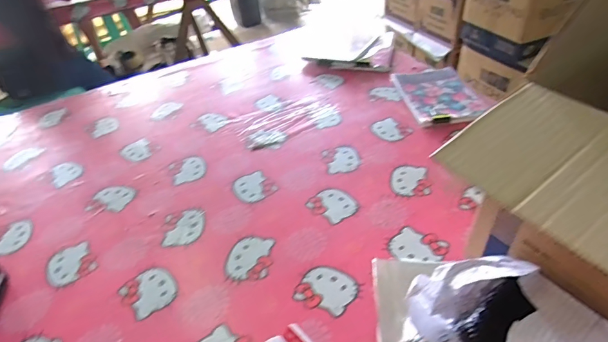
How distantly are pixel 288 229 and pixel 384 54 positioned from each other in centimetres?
64.0

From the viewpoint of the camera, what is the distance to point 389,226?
0.65 m

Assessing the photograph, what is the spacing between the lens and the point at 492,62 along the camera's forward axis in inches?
70.12

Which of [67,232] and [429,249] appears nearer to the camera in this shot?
[429,249]

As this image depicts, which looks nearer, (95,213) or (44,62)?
(95,213)

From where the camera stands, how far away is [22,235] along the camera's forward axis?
695 millimetres

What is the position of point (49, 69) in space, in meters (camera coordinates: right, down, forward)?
(-0.986, -0.395, 1.550)

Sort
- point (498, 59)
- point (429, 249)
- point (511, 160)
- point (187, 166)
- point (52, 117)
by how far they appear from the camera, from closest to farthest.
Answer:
1. point (511, 160)
2. point (429, 249)
3. point (187, 166)
4. point (52, 117)
5. point (498, 59)

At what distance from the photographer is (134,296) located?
584mm

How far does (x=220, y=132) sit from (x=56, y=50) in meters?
1.06

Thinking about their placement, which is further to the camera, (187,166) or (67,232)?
(187,166)

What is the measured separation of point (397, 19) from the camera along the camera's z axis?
2317 mm

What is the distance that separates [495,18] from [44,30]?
1768mm

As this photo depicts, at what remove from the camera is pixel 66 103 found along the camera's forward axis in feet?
3.48

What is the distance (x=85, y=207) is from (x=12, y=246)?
0.12m

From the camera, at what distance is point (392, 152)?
79.3cm

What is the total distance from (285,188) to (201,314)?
0.879 ft

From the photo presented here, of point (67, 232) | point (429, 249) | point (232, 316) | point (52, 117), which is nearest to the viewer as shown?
point (232, 316)

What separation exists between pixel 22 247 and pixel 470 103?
35.97 inches

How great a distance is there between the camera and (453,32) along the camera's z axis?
6.564 ft

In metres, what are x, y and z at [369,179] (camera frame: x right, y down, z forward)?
(0.120, 0.016, 0.737)

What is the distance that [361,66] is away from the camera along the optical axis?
3.486 feet

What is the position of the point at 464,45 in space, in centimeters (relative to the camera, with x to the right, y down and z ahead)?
(75.6, -59.5, 189.2)
